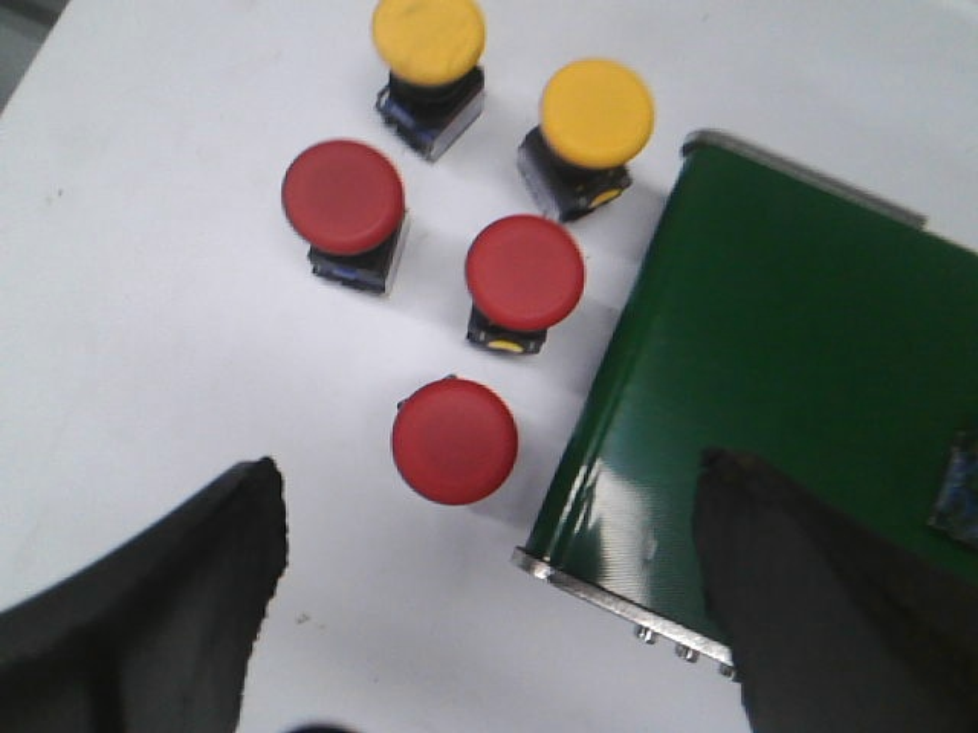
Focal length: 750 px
Can you tell how far the red button located at (x=341, y=187) is from the camera?
[A] 49.1 cm
[B] 23.7 cm
[C] 101.5 cm
[D] 11.5 cm
=> B
Planning a pinch grasp: is the red button located at (x=341, y=187) narrower than the 7 cm finger gap?
[A] Yes
[B] No
=> A
How far from the camera would you say the yellow button located at (x=430, y=41) is?
[A] 75.9 cm
[B] 43.4 cm
[C] 24.8 cm
=> C
